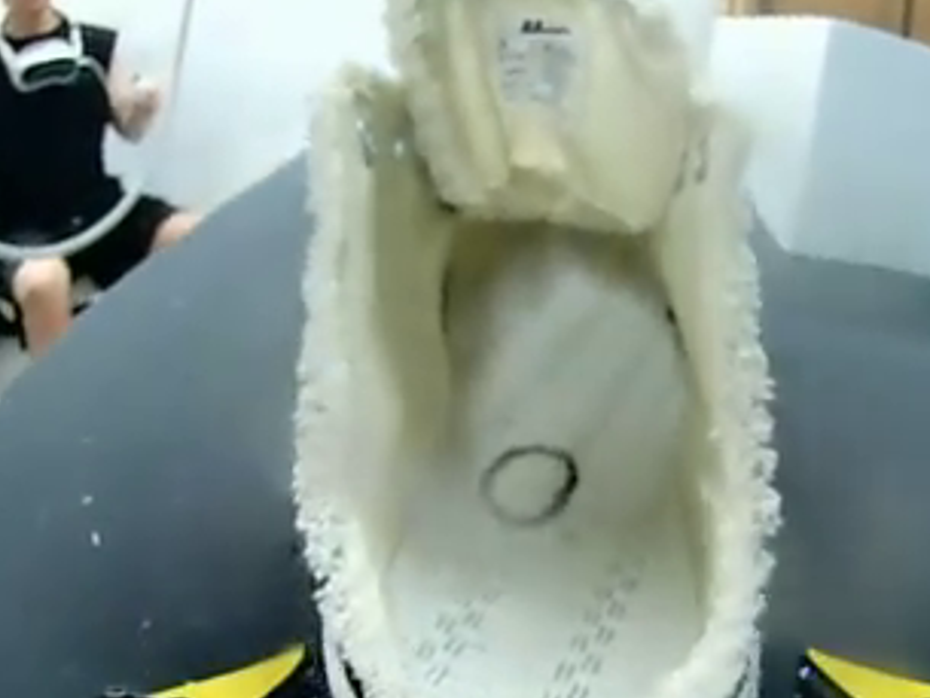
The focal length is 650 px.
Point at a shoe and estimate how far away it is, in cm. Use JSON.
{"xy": [477, 647], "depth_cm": 11.4}
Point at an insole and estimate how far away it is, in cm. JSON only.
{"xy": [544, 598], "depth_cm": 12.5}
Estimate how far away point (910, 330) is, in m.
0.28
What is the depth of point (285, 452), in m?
0.17
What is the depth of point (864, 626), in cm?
13.8
